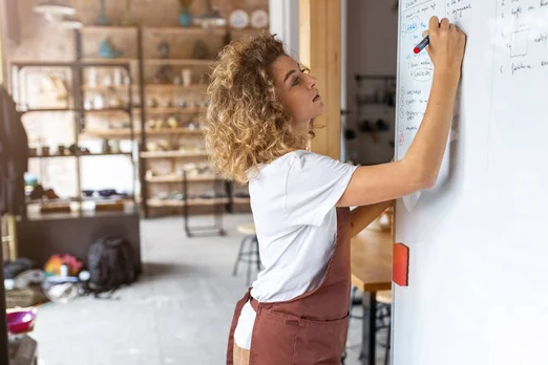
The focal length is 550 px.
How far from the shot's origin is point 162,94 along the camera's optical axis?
25.0 feet

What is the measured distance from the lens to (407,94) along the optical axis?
1443 mm

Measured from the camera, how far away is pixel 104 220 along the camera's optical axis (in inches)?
188

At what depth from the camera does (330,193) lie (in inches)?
48.1

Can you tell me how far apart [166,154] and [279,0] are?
9.60 ft

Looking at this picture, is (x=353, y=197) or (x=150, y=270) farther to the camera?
(x=150, y=270)

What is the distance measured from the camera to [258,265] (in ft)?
15.9

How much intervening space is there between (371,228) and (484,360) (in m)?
1.89

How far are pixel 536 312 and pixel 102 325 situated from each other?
10.9ft

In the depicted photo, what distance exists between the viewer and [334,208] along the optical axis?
4.30 feet

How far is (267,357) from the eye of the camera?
1.38 metres

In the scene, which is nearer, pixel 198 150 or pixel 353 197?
pixel 353 197

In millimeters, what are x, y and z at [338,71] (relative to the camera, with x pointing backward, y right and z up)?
(-1974, 233, 400)

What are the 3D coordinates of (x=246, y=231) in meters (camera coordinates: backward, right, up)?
(-4.38, -0.22, -0.39)

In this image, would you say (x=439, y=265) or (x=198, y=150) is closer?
(x=439, y=265)

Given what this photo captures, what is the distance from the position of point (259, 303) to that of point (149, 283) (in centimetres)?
341

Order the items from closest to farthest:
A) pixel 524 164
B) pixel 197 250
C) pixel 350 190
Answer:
1. pixel 524 164
2. pixel 350 190
3. pixel 197 250

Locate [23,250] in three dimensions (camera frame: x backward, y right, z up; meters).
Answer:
(-4.68, -2.13, -0.57)

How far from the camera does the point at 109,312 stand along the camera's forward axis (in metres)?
4.03

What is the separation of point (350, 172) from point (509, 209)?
329 mm

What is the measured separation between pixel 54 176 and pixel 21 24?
2000mm

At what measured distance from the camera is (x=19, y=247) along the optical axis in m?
4.66

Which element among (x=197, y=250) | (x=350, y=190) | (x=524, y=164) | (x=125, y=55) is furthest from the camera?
(x=125, y=55)
